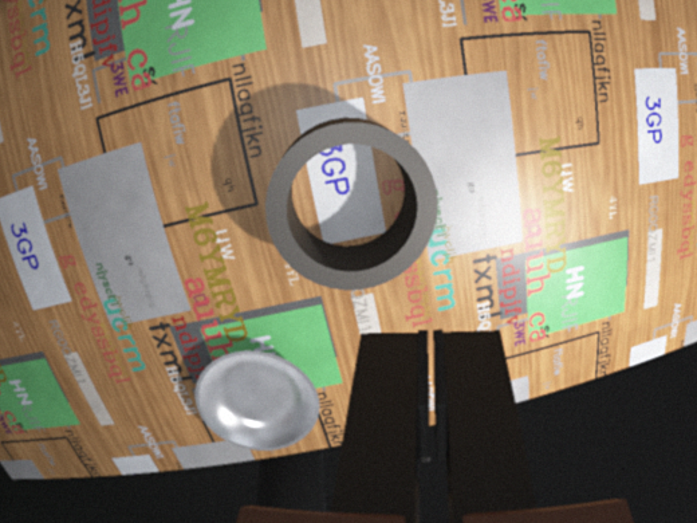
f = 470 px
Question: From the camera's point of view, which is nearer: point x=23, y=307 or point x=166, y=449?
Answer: Point x=23, y=307

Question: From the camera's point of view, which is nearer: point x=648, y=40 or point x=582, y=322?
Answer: Point x=648, y=40

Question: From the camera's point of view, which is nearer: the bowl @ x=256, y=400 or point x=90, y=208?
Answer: Point x=90, y=208

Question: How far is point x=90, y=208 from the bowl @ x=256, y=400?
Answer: Roughly 19.5 cm

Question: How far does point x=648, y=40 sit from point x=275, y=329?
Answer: Roughly 36.3 cm

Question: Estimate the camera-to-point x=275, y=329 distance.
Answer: Roughly 34.7 cm

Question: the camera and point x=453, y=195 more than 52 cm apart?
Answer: No

